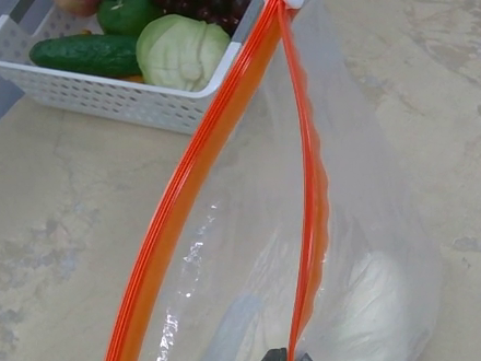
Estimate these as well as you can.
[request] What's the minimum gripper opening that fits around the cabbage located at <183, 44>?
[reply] around 0.078 m
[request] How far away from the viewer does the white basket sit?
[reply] around 0.463 m
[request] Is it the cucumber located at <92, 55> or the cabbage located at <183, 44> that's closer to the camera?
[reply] the cabbage
